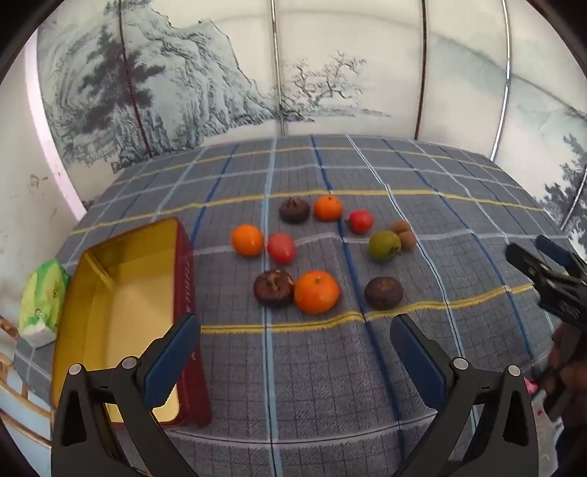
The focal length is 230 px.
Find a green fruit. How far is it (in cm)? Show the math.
Pixel: (384, 242)
Endpoints: (384, 230), (384, 261)
Apparent span = 261 - 230 = 31 px
Actual span ≈ 3.4 cm
Distance from the camera = focal length * actual span / apparent span = 230 * 3.4 / 31 = 25.2 cm
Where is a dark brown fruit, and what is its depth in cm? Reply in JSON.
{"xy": [384, 292], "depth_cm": 19.7}
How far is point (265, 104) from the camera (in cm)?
62.1
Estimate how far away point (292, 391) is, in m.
0.16
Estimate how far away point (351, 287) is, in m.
0.22
